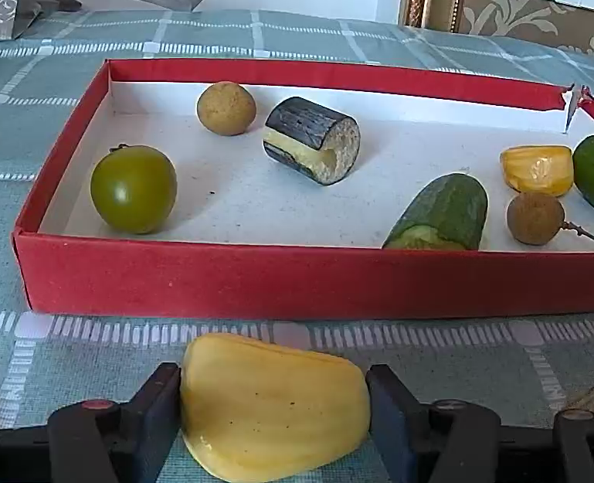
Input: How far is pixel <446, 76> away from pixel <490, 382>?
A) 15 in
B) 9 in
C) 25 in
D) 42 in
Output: B
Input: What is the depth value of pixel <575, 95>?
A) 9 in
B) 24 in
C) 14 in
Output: C
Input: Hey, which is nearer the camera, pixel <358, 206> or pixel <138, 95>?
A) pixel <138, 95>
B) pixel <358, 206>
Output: B
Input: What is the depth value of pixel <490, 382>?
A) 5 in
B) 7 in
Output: B
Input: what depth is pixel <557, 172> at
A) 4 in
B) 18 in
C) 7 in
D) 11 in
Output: D
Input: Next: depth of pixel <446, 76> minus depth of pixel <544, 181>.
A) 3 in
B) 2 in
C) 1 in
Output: A
